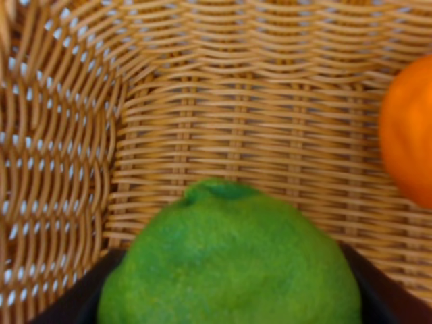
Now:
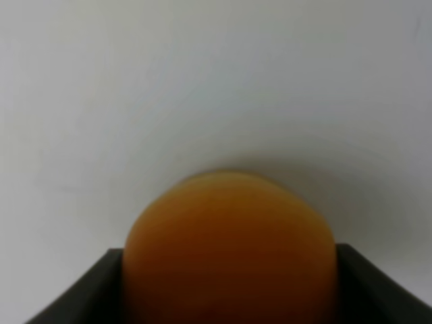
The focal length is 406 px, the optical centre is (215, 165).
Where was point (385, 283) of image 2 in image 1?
on the gripper
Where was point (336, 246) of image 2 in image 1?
on the gripper
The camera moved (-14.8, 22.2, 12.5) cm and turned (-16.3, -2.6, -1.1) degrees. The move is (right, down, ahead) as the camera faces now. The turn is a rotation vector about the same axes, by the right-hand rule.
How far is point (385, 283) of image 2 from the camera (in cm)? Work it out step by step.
In image 1: it moves with the camera, so can't triangulate
Estimated depth ≈ 9.3 cm
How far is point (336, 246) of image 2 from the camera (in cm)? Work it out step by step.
In image 1: it moves with the camera, so can't triangulate
Estimated depth ≈ 11.5 cm
